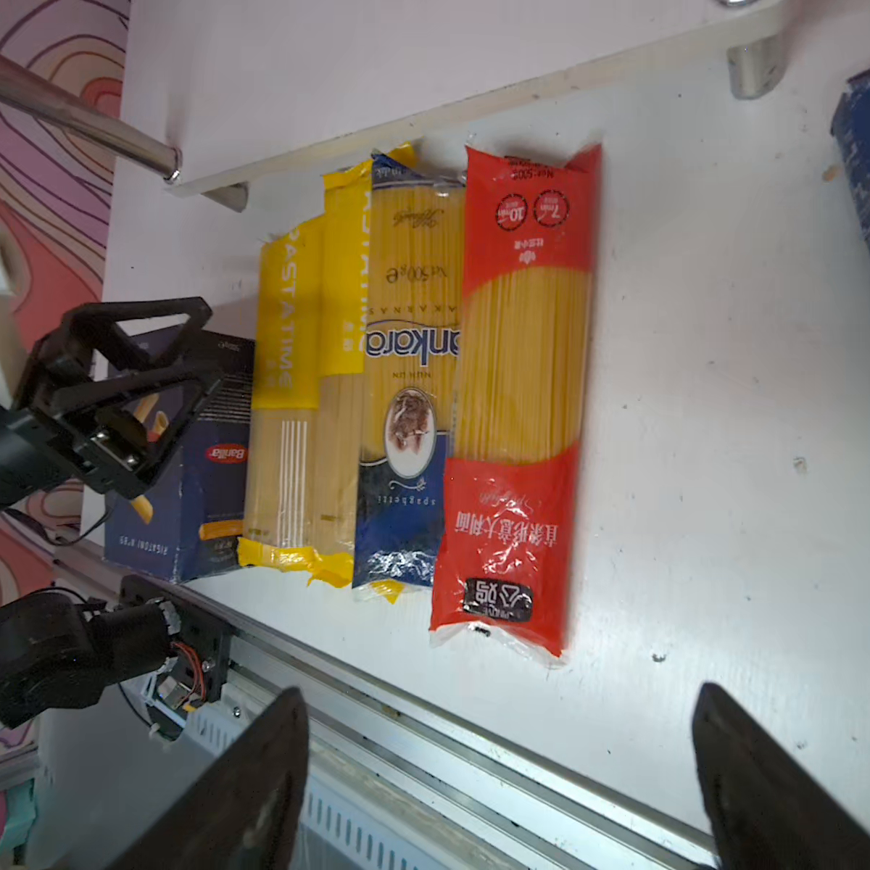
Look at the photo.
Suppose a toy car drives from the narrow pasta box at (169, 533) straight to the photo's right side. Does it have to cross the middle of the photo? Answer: Yes.
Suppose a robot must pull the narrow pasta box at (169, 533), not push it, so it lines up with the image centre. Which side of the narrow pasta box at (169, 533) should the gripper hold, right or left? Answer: Right.
